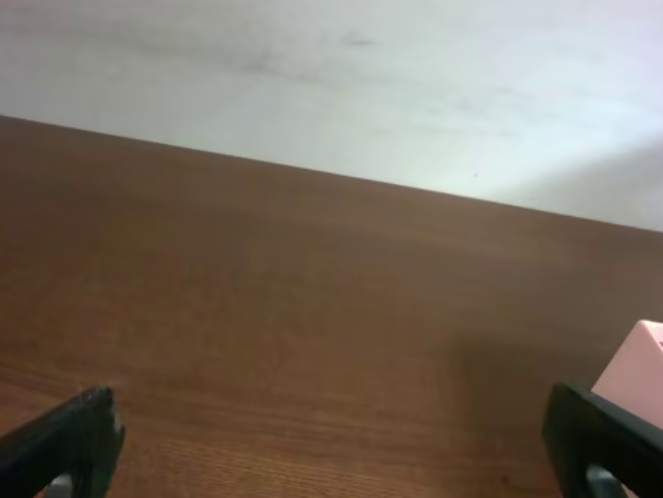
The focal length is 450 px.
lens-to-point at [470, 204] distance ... 23.6 inches.
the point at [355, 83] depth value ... 22.0 inches.
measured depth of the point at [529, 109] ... 21.8 inches.
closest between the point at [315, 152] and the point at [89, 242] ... The point at [89, 242].
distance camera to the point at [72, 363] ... 11.5 inches.
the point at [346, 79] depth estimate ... 22.0 inches.
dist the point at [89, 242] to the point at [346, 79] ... 13.7 inches.
